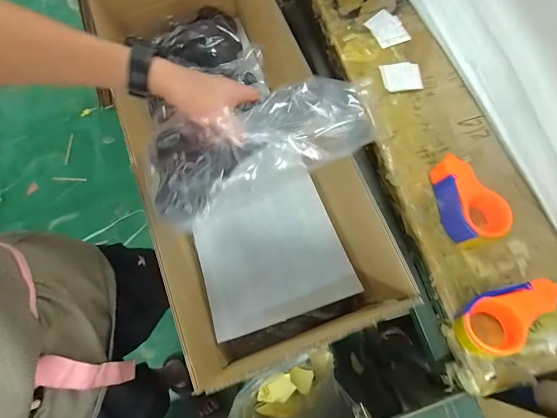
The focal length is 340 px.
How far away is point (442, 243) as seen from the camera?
2.008 feet

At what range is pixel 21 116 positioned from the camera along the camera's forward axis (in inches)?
63.32

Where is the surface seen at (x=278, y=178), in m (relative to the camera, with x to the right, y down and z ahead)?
(0.000, -0.063, 0.709)

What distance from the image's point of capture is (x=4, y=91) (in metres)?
1.661

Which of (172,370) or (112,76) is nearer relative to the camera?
(112,76)

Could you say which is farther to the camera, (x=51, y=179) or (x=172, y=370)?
(x=51, y=179)

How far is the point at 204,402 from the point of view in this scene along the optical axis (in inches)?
49.59

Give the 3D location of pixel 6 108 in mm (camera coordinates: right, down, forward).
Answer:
(-1305, -482, 1637)

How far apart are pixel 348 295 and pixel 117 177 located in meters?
1.332

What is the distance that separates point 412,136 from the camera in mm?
683

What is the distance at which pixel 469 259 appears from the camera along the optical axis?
60.3 centimetres

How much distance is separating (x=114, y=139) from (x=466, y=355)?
162.1 centimetres

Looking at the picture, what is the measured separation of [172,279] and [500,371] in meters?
0.562

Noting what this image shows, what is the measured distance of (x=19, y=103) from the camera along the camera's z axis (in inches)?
64.43

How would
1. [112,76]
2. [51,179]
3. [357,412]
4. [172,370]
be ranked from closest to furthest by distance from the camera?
1. [112,76]
2. [357,412]
3. [172,370]
4. [51,179]

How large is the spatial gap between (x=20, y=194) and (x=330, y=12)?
1.489 meters

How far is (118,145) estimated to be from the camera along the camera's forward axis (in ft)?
5.293

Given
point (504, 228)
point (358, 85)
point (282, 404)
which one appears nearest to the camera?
point (504, 228)

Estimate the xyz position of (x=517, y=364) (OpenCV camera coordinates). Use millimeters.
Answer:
(383, 249, 546)

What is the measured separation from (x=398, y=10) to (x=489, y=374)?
766 millimetres

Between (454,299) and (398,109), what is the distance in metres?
0.383

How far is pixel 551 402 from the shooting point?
20.37 inches

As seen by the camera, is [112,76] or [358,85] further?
[358,85]
